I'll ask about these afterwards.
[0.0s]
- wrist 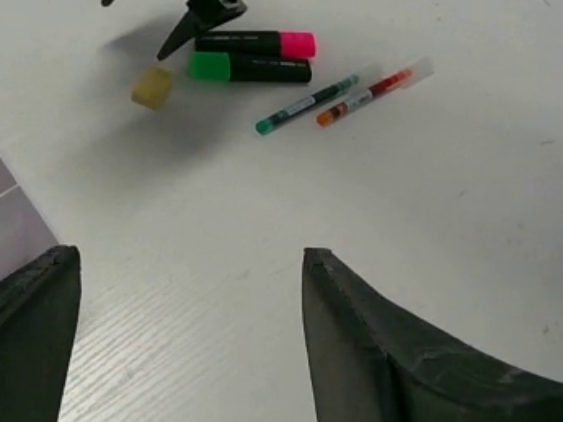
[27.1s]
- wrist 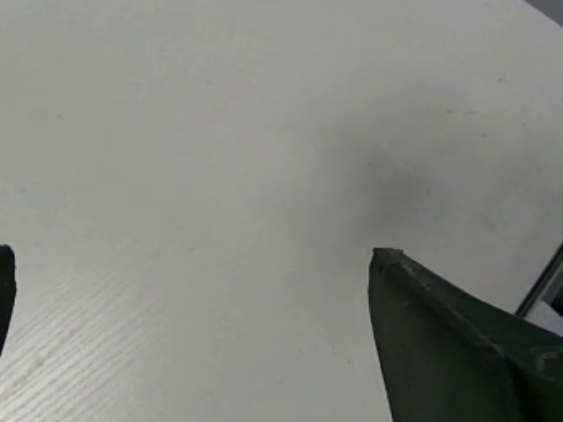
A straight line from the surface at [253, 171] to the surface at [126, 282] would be 137mm long.
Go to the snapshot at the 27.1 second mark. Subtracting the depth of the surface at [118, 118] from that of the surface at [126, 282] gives -66mm.
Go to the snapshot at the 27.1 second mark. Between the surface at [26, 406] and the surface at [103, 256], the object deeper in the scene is the surface at [103, 256].
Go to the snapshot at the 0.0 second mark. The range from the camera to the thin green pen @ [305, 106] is 534mm.
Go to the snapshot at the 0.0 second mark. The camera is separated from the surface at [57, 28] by 517mm.
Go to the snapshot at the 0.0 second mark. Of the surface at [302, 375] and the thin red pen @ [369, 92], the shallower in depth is the surface at [302, 375].
